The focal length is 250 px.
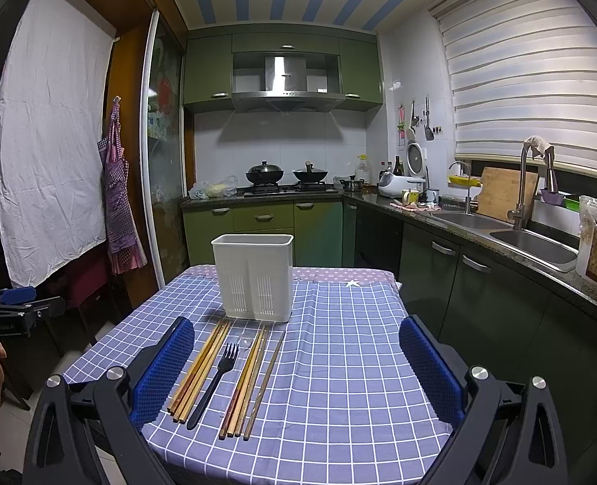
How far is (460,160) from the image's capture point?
140.1 centimetres

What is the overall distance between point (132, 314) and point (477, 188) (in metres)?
1.665

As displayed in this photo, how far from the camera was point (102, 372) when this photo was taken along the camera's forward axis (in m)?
0.286

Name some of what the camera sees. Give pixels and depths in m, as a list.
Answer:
- single darker chopstick [264, 383]: 0.316 m
- black fork [213, 385]: 0.307 m
- white utensil holder [254, 276]: 0.445 m

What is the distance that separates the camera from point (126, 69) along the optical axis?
1.001 metres

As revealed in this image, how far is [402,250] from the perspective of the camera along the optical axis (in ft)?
3.881

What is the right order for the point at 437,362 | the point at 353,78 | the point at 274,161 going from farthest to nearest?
the point at 274,161
the point at 353,78
the point at 437,362

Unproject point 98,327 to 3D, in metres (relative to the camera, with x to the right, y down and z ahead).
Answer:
(-1.555, 0.645, 1.423)

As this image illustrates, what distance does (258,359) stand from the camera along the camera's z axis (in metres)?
0.368

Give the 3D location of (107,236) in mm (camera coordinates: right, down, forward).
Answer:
(-1145, -46, 1204)

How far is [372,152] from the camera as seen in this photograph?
2314 millimetres

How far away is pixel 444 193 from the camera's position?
1.495 metres

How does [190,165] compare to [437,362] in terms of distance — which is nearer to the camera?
[437,362]

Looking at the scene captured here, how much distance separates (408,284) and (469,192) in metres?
0.635

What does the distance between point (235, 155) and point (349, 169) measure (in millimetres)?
1151

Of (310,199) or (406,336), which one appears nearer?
(406,336)

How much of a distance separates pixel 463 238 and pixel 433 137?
46.18 inches

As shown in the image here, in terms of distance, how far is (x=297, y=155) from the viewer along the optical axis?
236.7cm
